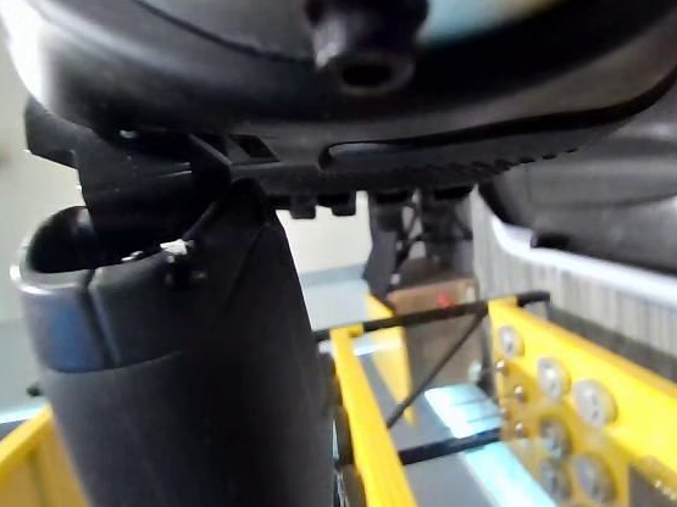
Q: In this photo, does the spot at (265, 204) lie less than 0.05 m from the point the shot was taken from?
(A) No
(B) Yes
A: (A) No
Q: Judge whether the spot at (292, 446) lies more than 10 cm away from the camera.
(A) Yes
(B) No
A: (B) No
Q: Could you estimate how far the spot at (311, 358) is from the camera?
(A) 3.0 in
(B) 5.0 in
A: (A) 3.0 in
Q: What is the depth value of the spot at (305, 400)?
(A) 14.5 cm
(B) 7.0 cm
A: (B) 7.0 cm
